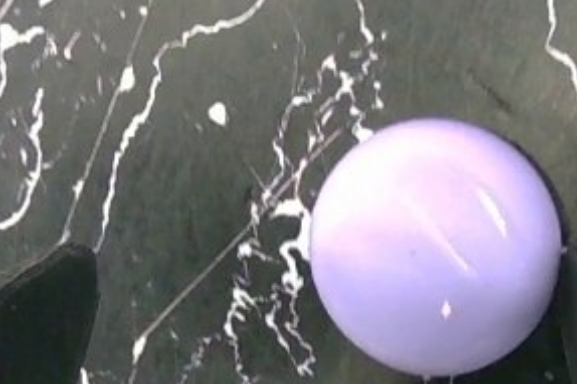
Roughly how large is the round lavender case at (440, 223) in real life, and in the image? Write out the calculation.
Physical size ≈ 4.9 cm
Endpoints: (403, 373), (466, 123)
Apparent size = √((466 - 403)² + (373 - 123)²) = 258 px
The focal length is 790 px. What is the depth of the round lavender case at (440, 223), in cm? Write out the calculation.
Depth = focal length × physical size / apparent size = 790 × 4.9 / 258 = 15.0 cm
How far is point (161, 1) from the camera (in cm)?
18.8
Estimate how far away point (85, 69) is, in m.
0.20
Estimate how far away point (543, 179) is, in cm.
15.8
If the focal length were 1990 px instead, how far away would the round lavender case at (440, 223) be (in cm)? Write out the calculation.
Depth = focal length × physical size / apparent size = 1990 × 4.9 / 258 = 37.8 cm
